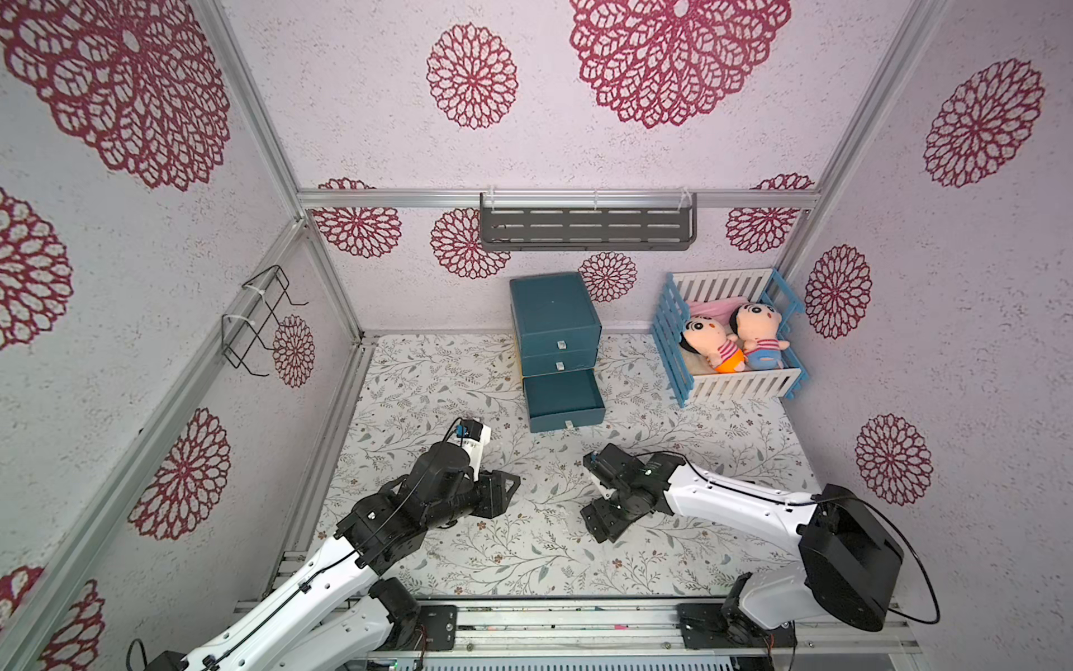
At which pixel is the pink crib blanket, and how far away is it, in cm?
(722, 308), 114.8 cm
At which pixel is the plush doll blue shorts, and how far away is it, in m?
(755, 325), 1.042 m
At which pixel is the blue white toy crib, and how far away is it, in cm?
(724, 333), 105.8 cm
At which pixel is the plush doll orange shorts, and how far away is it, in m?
(723, 351), 1.042 m
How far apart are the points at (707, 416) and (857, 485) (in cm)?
32.6
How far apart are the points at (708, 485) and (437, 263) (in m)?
0.861
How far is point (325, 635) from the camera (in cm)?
56.3
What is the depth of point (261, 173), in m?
0.859
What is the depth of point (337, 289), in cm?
113.4
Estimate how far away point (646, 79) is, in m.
0.790
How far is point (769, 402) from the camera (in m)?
1.086
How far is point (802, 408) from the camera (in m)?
1.050
